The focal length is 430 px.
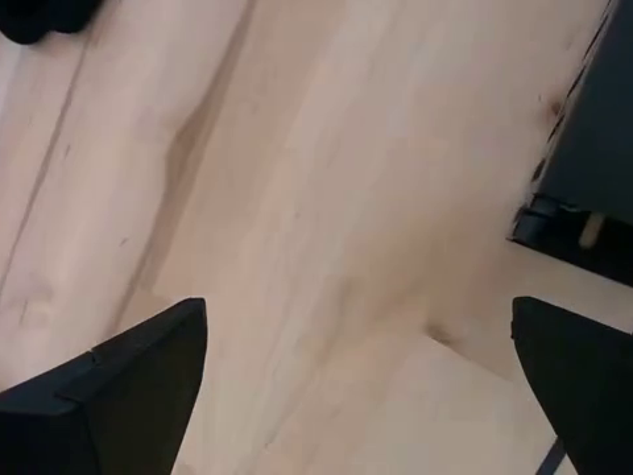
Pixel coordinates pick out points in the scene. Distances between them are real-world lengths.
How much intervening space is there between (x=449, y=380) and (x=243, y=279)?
9.8 cm

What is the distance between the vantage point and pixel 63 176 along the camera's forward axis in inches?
9.16

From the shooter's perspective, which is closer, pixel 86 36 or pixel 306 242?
pixel 306 242

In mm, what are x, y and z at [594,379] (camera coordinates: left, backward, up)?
(-51, -76, -26)

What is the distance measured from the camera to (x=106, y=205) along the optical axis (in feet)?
0.732

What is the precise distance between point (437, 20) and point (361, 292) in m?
0.115

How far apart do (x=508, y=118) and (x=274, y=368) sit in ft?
0.466

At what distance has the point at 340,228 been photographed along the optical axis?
0.598ft

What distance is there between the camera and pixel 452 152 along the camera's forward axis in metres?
0.168

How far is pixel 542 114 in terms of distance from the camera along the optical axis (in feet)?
0.520

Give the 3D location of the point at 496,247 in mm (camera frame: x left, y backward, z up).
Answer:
(-69, -162, -4)

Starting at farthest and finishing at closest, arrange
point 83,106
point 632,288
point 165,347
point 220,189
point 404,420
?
1. point 83,106
2. point 220,189
3. point 404,420
4. point 632,288
5. point 165,347

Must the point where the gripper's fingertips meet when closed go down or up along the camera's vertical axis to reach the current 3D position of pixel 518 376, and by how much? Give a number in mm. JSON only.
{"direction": "down", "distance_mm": 32}

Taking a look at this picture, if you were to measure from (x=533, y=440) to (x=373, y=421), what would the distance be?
6.1 centimetres

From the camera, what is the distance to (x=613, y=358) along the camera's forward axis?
0.234 feet

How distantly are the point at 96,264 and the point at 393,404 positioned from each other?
0.164 meters

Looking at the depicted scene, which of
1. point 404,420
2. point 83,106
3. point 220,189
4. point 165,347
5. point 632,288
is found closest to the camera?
point 165,347

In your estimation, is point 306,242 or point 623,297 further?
point 306,242

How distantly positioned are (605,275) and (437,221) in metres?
0.062

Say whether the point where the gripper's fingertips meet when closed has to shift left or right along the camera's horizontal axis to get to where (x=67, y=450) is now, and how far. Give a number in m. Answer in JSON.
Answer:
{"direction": "left", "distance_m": 0.045}

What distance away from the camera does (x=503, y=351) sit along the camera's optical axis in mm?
161

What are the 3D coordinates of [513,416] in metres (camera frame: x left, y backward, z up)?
(-0.075, -0.159, -0.068)

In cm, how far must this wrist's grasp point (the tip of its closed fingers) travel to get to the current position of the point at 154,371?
5.3

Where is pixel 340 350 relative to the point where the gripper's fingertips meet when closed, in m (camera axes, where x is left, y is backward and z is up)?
(0.002, -0.072, -0.028)

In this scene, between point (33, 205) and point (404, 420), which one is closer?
point (404, 420)

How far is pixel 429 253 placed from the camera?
0.170m

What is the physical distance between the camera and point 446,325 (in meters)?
0.168
